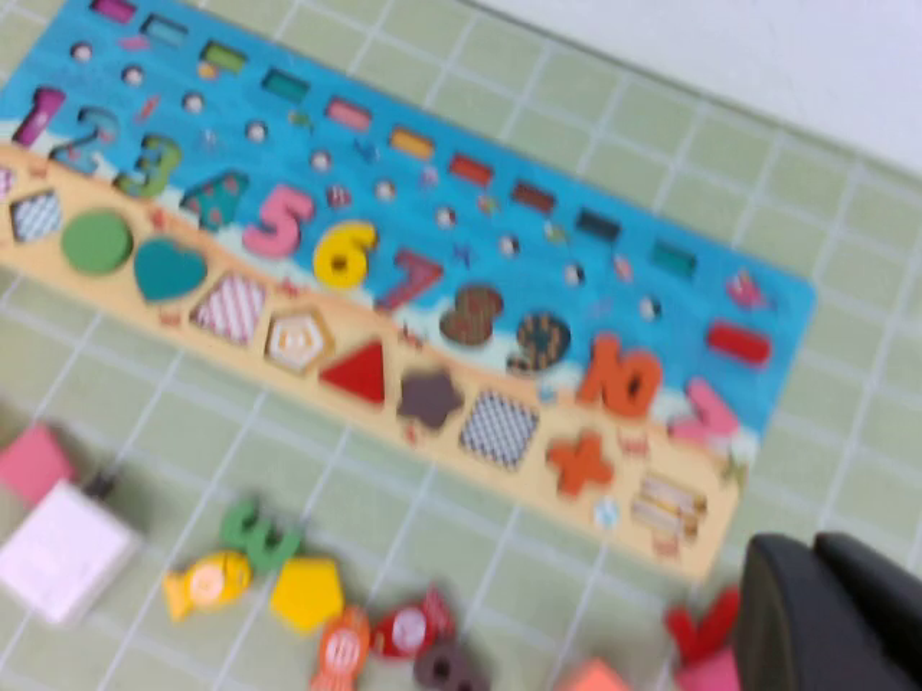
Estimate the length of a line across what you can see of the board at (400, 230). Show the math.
True size: about 18.8 cm
Endpoints: (321, 407), (448, 124)
Apparent size = sqrt((448 - 321)^2 + (407 - 124)^2) = 310 px
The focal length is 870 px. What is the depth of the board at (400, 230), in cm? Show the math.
Depth = focal length * true size / apparent size = 870 * 18.8 / 310 = 52.8 cm
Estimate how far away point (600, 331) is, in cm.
49.1
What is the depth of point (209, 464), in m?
0.458
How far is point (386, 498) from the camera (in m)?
0.459
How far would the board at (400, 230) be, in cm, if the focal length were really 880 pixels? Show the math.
Depth = focal length * true size / apparent size = 880 * 18.8 / 310 = 53.4 cm
